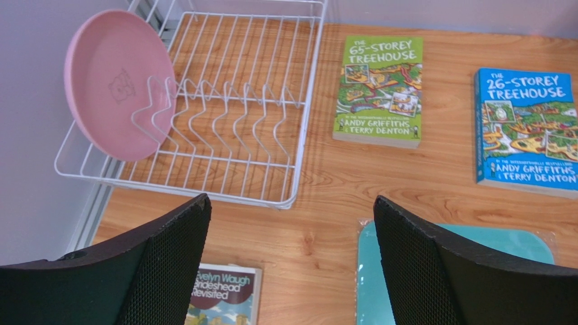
Determine if the teal cutting board at (515, 242) sits right or left of the pink plate at (117, 54) in the picture.
Answer: right
Quick check: is the green book to the left of the end effector?
Answer: no
Moving 0.18 m along the pointing direction, do the gripper's fingertips undershoot the teal cutting board at (515, 242)?
Answer: no
Answer up or down. In the frame, which way is the green book from the teal cutting board at (515, 242)?
Answer: up
